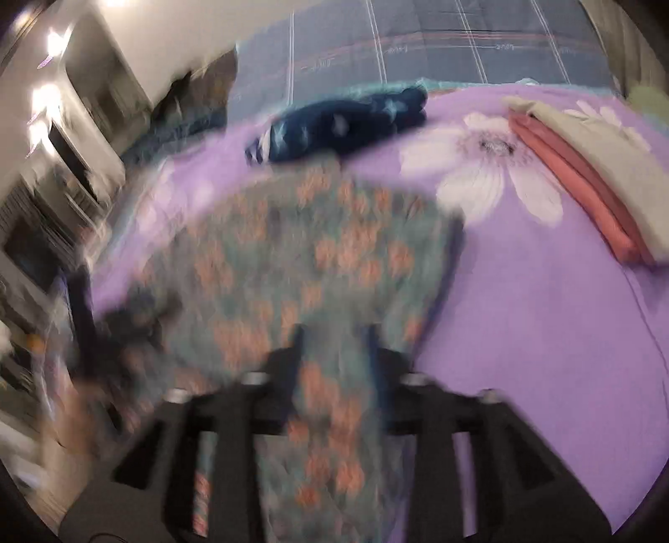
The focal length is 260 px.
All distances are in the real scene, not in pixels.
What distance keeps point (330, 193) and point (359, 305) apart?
12.3cm

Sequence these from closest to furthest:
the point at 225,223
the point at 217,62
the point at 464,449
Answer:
the point at 464,449
the point at 225,223
the point at 217,62

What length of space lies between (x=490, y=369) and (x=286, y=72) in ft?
3.183

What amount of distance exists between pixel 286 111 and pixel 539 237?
0.740m

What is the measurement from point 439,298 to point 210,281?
0.737 feet

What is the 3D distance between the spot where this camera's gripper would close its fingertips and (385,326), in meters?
0.045

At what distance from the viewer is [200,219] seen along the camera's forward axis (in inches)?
13.89

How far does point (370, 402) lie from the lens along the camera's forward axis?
13.7cm

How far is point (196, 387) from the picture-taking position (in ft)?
0.589

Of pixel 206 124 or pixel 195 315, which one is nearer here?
pixel 195 315

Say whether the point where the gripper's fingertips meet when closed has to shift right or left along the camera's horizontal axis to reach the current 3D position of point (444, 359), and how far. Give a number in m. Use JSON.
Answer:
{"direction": "right", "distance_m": 0.063}

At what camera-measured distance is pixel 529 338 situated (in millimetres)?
116

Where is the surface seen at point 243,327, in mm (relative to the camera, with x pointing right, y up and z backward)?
(-78, -52, -206)

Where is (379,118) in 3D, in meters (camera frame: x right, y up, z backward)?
(0.058, 0.194, -0.297)

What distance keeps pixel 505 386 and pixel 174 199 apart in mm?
747

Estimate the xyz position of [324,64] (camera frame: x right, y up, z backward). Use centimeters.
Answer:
(-3.6, 65.4, -65.2)

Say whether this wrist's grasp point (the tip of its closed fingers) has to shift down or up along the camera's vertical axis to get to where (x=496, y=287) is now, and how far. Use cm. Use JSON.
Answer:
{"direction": "up", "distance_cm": 2.2}

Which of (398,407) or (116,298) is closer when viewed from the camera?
(398,407)

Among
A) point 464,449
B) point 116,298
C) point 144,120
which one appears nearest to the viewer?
point 464,449

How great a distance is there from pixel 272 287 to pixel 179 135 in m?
1.085

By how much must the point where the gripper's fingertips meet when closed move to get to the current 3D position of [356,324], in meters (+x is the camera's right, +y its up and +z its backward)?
(0.014, -0.004, -0.045)

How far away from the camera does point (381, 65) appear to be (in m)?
0.597

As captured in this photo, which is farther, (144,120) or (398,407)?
(144,120)

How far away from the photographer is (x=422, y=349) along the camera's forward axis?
14.2 centimetres

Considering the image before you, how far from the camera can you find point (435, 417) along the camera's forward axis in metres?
0.061

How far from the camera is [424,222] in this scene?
187 millimetres

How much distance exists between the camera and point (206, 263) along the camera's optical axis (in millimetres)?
277
